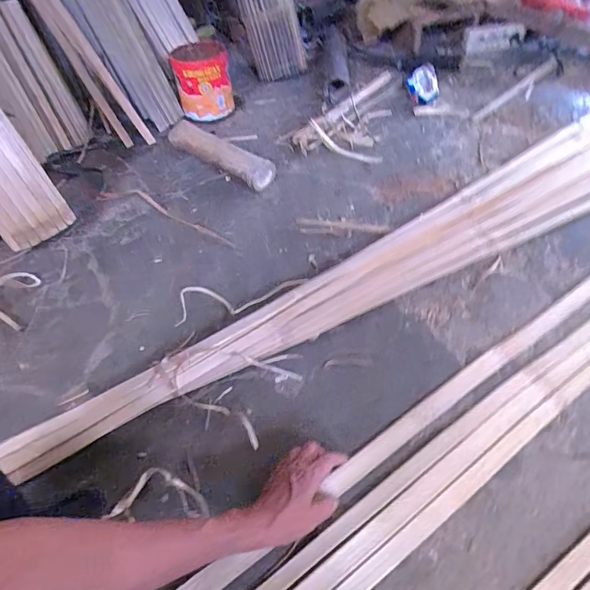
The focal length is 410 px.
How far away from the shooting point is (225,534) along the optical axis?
40.5 cm

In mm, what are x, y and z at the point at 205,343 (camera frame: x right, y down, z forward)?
(-142, 76, 644)

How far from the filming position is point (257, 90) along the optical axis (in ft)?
4.01

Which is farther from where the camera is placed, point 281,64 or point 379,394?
point 281,64

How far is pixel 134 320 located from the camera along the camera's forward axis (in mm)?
694

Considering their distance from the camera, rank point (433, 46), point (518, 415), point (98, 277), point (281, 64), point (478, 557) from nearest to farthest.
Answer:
point (478, 557), point (518, 415), point (98, 277), point (281, 64), point (433, 46)

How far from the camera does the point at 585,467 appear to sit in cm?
52.5

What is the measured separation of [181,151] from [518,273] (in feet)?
2.64

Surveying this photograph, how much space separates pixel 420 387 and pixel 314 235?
0.37 m

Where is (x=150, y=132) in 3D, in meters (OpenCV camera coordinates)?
(-0.427, -0.482, 1.210)

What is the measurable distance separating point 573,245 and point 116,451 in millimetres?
855

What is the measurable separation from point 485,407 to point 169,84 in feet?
4.16

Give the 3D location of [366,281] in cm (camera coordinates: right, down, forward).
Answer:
(12.6, -2.3, 71.8)

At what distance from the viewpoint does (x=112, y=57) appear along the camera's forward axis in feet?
4.31

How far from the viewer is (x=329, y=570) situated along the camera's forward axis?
46.8 centimetres

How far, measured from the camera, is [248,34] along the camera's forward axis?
1.11 meters

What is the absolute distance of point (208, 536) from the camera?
39.4cm

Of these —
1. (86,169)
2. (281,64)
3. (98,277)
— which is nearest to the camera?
(98,277)

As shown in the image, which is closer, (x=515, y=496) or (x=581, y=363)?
(x=515, y=496)

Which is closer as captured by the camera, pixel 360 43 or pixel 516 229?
pixel 516 229

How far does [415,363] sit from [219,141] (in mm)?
722

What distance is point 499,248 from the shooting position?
77.5cm

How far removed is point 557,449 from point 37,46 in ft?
4.67
